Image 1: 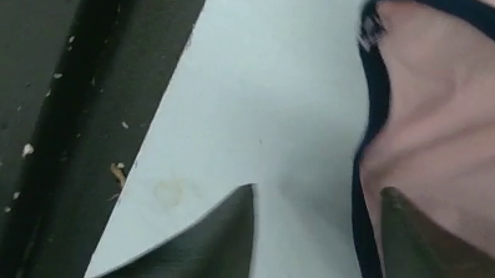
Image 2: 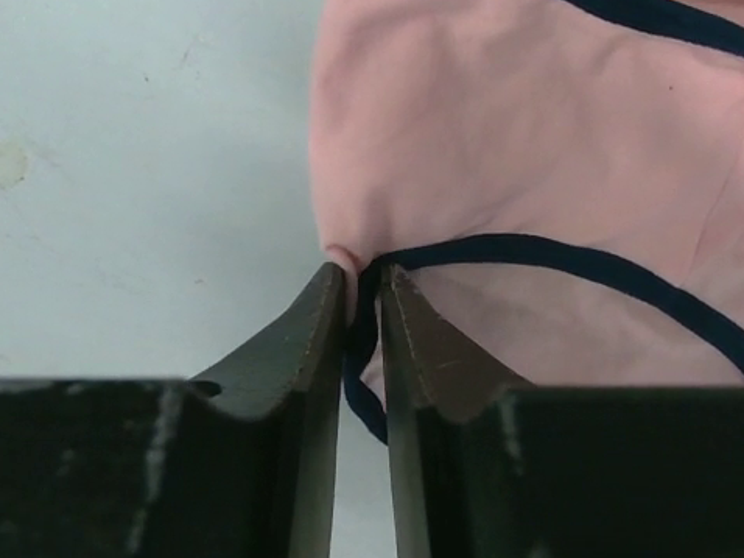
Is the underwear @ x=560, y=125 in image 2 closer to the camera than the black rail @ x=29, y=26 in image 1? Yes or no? yes
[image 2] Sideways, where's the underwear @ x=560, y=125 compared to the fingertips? right 1.8 in
